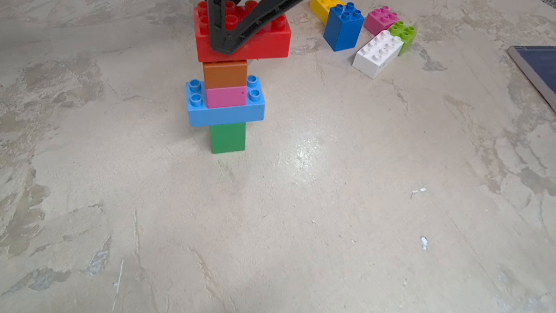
Find the depth of the blue block at (344, 23). Use a full sentence.

Measured from the camera, the blue block at (344, 23) is 35.4 cm away.

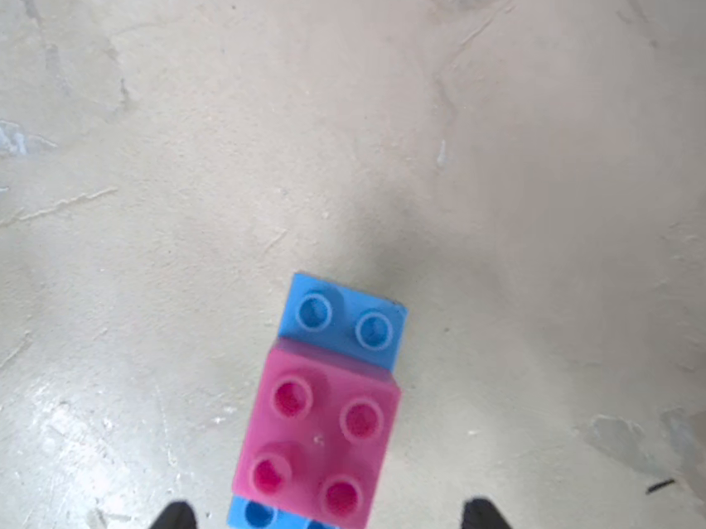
Find the depth of the pink studded plastic brick at (312, 457). Use a full sentence.

Measured from the camera, the pink studded plastic brick at (312, 457) is 12.7 cm away.

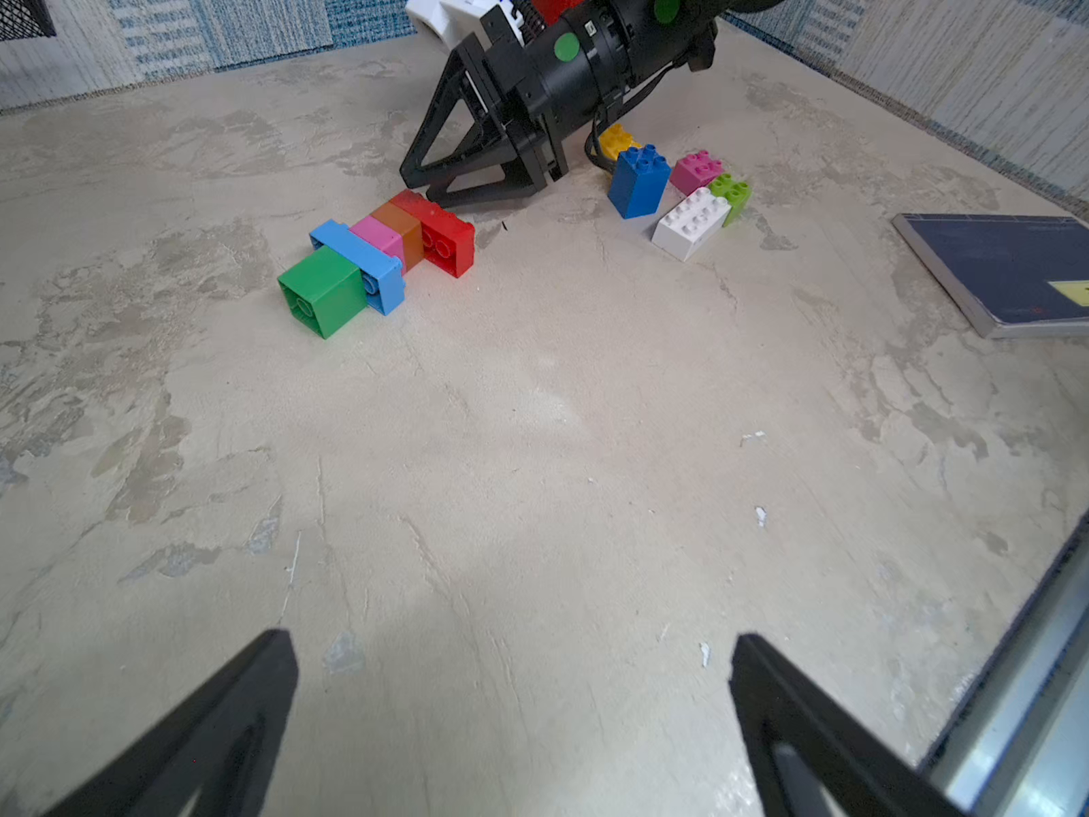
Find the depth of the lego at (641, 174). Use a full sentence.

Measured from the camera, the lego at (641, 174) is 35.3 cm away.

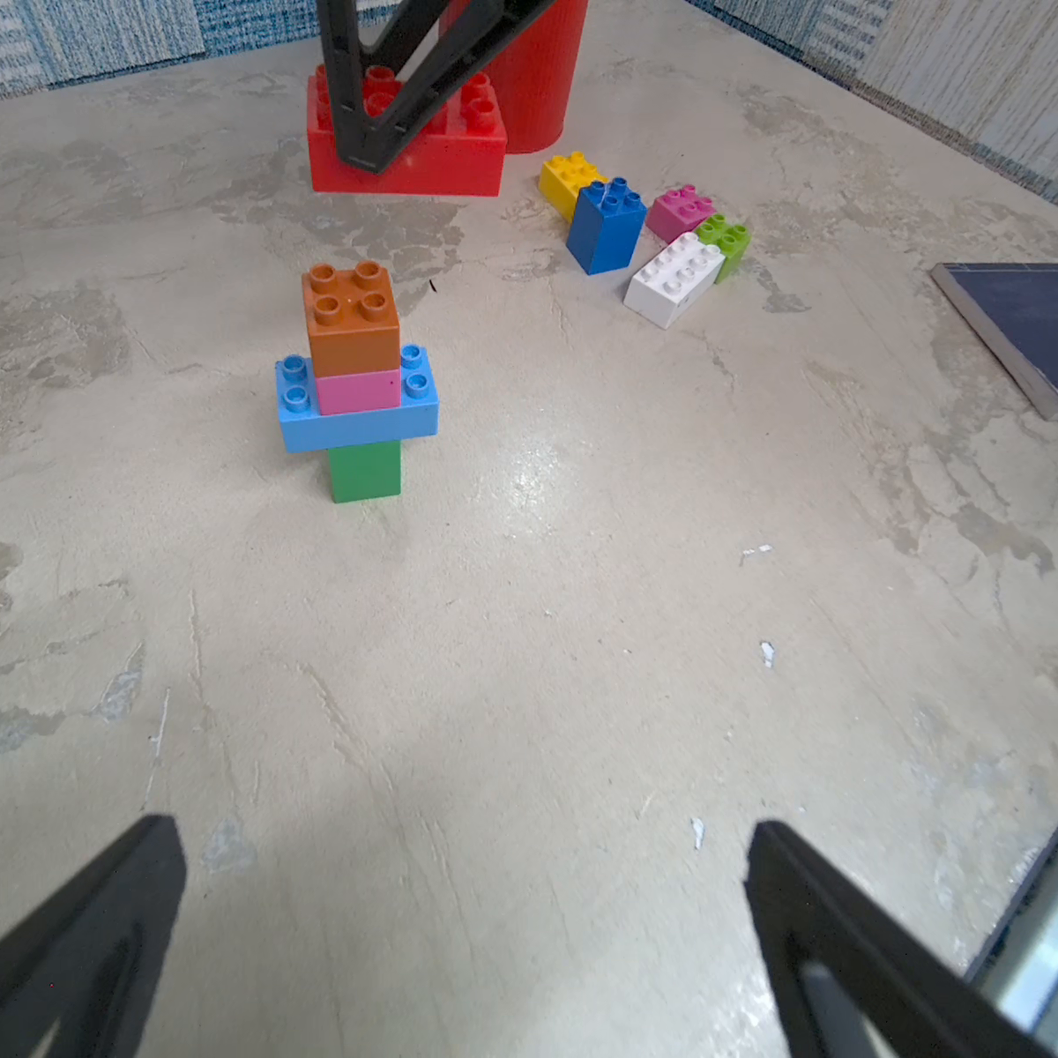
Find the depth of the blue block at (607, 226). Use a full sentence.

Measured from the camera, the blue block at (607, 226) is 35.8 cm away.

